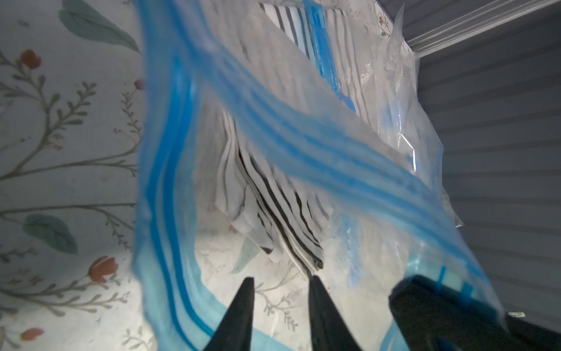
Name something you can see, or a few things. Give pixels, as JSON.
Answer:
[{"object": "clear vacuum bag", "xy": [273, 127]}]

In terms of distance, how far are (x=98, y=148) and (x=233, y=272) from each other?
0.11 m

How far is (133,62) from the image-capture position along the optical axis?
0.372ft

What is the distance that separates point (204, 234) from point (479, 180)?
0.63 meters

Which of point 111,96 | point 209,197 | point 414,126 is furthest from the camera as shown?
point 414,126

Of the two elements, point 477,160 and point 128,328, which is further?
point 477,160

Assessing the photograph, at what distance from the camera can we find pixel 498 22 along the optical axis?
44.5 cm

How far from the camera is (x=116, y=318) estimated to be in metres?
0.10

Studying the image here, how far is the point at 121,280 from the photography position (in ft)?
0.35

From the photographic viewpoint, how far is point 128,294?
0.11 meters

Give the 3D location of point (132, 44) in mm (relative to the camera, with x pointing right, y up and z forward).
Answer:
(-85, 70, 113)

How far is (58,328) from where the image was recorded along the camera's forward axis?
9.1cm

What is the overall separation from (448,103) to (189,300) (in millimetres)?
681

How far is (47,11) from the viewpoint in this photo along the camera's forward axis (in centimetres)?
9.2

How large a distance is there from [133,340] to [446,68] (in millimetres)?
746

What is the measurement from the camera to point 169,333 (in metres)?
0.12

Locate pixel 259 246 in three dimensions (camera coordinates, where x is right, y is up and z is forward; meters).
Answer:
(-0.018, -0.056, 0.167)

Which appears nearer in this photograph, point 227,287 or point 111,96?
point 111,96
